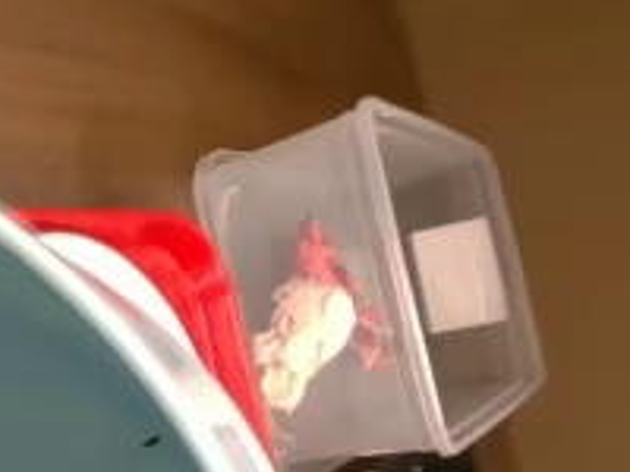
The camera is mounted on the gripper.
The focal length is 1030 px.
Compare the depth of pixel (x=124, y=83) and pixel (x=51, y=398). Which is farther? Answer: pixel (x=124, y=83)
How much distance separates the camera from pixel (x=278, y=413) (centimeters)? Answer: 52.9 cm
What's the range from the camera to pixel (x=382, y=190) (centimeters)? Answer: 48.8 cm
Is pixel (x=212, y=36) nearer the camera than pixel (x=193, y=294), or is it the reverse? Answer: pixel (x=193, y=294)
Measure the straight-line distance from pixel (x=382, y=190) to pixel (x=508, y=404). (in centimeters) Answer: 18.5 cm
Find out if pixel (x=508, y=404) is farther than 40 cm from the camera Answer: yes
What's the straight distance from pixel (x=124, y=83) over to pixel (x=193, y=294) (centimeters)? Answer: 10.8 cm
